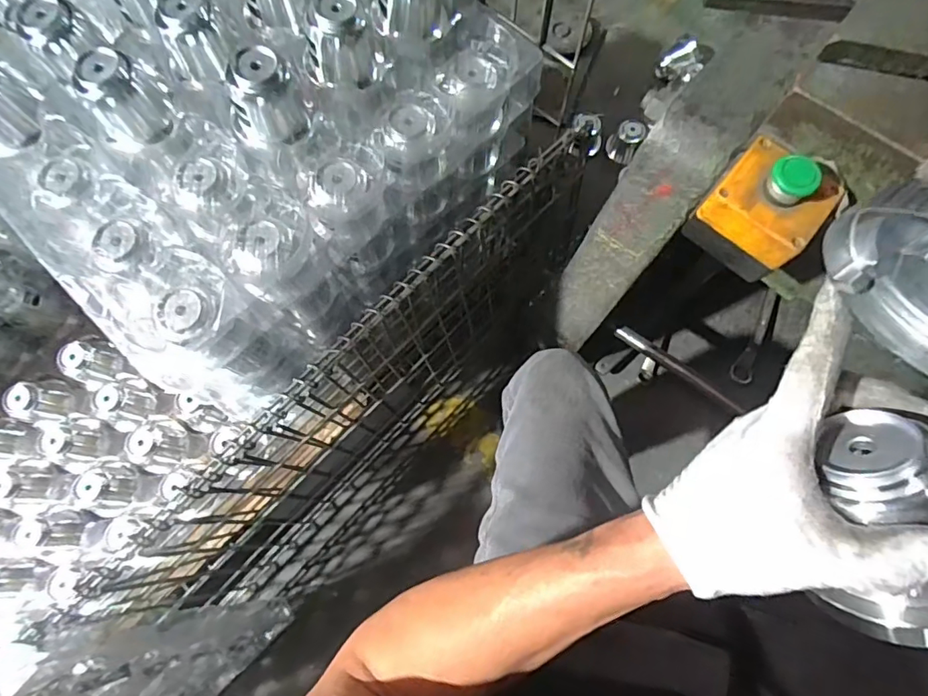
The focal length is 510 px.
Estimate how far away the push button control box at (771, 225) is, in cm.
41.1
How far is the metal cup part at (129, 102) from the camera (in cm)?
54.6
